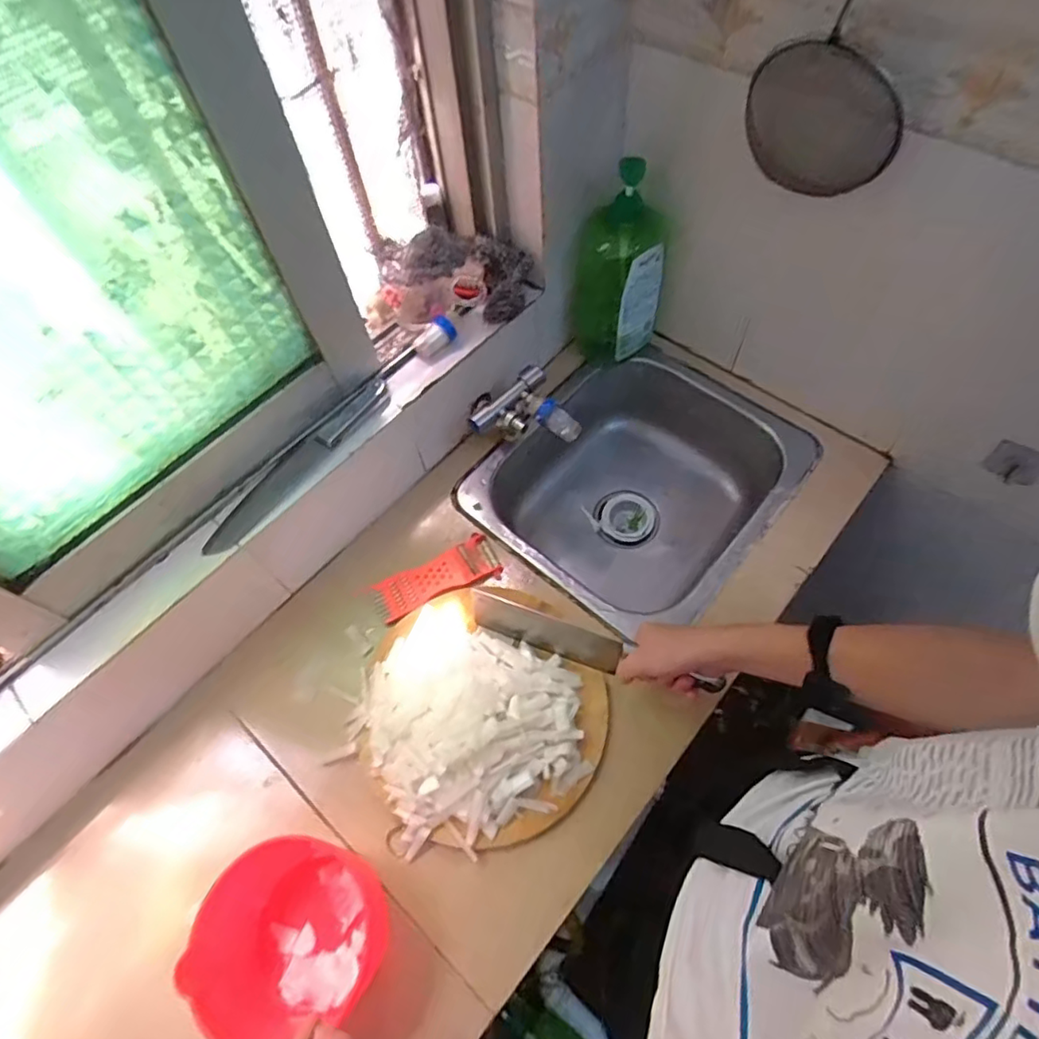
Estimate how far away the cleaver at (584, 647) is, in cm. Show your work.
Endpoints: (472, 602), (713, 693)
Physical span ≈ 29.7 cm
Apparent span = √((713 - 472)² + (693 - 602)²) = 258 px
Focal length ≈ 600 px
Depth = focal length × physical span / apparent span = 600 × 29.7 / 258 = 69.1 cm
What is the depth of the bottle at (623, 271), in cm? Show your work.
Endpoints: (633, 156), (608, 361)
Physical span ≈ 28.4 cm
Apparent span = √((633 - 608)² + (361 - 156)²) = 207 px
Depth = focal length × physical span / apparent span = 600 × 28.4 / 207 = 82.3 cm
